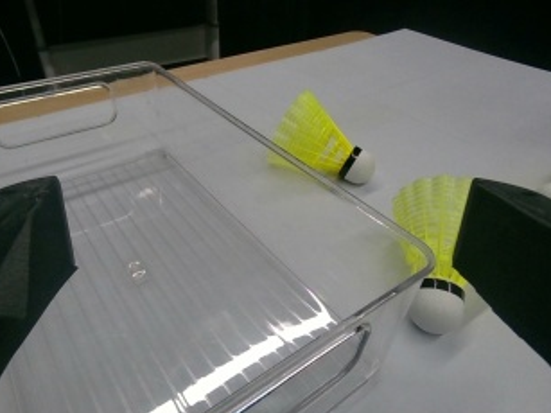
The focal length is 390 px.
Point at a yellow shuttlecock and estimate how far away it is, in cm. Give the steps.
Position in the image: (311, 137)
Edge pixels: (287, 112), (360, 184)
Size in pixels = √((360 - 287)² + (184 - 112)²) = 103 px
Physical size ≈ 8.0 cm
Depth = focal length · physical size / size in pixels = 390 · 8.0 / 103 = 30.3 cm
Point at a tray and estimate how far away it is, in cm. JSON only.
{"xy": [221, 320], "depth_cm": 20.8}
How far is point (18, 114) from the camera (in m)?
0.260
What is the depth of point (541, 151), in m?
0.360
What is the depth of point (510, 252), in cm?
7.3
